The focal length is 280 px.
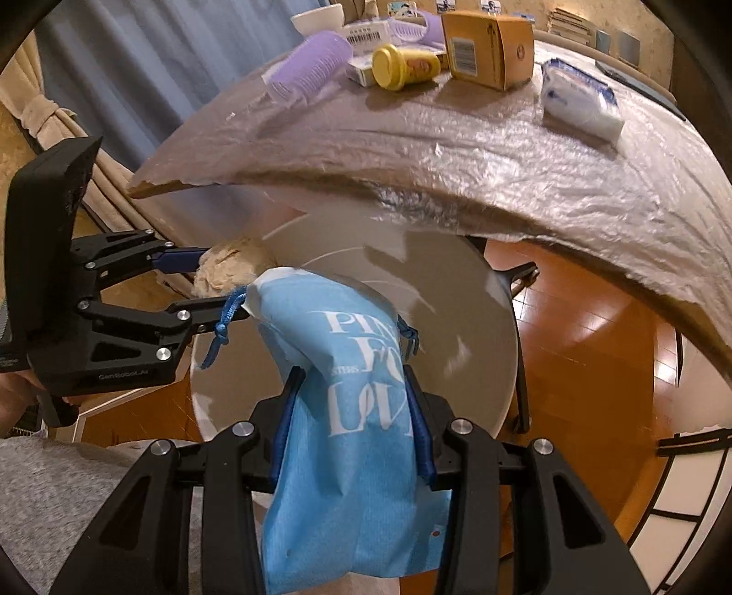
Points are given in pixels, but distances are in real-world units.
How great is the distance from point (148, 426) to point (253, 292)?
1.303 metres

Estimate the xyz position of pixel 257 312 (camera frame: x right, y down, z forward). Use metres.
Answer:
(-0.045, 0.004, 0.125)

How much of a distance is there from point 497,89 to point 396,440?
0.193 meters

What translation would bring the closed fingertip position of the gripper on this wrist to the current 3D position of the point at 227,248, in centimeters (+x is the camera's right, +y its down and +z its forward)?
(-9.0, -7.6, 5.0)

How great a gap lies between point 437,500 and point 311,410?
5.2 centimetres

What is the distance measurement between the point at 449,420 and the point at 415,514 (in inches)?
1.28

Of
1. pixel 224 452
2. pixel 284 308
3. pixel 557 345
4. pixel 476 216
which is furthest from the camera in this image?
pixel 557 345

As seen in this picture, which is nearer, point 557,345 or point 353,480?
point 353,480

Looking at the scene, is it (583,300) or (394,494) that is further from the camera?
(583,300)

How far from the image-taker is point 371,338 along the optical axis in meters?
0.102

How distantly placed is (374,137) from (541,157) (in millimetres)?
76

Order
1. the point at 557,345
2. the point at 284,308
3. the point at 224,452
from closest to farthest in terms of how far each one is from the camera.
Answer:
the point at 224,452 → the point at 284,308 → the point at 557,345

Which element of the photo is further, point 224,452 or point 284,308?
point 284,308

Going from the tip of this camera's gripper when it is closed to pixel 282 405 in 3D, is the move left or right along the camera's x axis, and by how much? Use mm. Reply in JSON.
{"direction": "left", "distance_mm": 25}

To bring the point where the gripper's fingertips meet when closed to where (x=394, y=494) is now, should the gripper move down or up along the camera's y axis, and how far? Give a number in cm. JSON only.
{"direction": "down", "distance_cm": 1.9}

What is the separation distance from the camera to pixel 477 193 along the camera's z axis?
0.277 feet

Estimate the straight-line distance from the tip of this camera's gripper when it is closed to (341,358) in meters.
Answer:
0.042

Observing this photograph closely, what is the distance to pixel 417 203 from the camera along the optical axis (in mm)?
93

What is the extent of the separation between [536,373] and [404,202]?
2.916ft

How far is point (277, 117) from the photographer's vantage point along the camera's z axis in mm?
158

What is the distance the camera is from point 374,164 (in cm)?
10.4

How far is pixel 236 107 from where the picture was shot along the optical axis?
205 mm

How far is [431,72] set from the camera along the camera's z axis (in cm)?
13.2

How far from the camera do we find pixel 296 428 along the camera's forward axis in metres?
0.083

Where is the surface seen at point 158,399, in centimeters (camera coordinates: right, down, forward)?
(-86.2, 42.0, 95.8)

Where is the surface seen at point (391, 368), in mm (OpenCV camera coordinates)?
(13, 22, 96)

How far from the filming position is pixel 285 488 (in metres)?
0.065
